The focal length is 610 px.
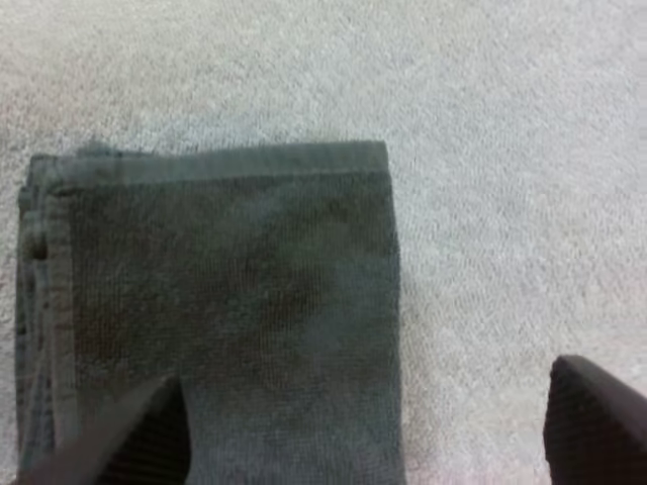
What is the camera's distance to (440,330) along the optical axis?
12.35 inches

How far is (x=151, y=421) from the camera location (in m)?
0.085

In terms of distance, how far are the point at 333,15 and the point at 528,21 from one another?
0.103m

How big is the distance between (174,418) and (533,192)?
267 millimetres

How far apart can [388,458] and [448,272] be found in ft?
0.339

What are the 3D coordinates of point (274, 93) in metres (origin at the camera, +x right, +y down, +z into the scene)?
(-0.032, -0.082, 0.317)

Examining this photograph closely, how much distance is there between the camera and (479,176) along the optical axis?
0.321 m

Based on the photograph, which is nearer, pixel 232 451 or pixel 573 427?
pixel 573 427

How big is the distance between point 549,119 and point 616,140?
0.037 m

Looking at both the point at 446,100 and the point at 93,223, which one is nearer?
the point at 93,223

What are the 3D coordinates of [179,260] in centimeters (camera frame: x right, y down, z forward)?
(-6.6, 0.3, 26.1)

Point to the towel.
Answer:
(234,302)

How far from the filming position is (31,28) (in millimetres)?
311

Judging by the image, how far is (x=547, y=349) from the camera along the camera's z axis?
0.316 meters

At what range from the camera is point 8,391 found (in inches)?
11.63

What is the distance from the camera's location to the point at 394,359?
0.263 m

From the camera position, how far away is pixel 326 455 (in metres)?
0.248
